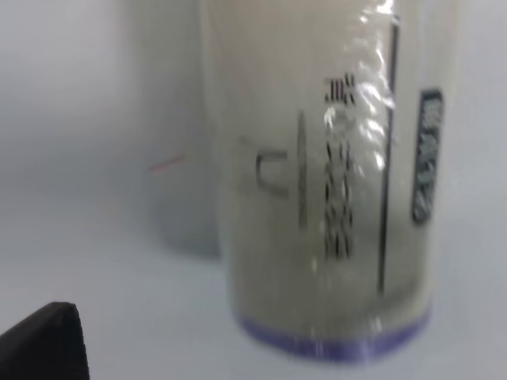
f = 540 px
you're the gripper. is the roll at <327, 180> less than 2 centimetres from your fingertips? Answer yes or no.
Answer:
No
